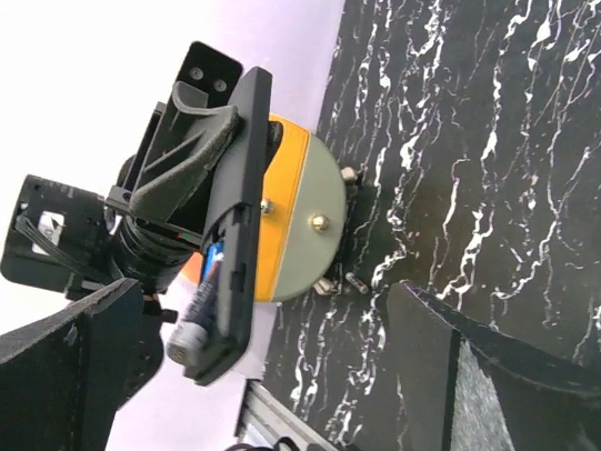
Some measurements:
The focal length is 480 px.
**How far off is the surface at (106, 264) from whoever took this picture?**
Close to 0.338 meters.

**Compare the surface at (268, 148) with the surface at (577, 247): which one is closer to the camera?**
The surface at (268, 148) is nearer the lens.

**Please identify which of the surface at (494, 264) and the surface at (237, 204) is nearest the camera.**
That's the surface at (237, 204).

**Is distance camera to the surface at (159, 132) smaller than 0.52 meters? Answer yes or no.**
Yes

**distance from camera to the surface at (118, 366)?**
0.128 meters.

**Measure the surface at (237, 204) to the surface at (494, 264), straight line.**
About 0.322 meters apart.

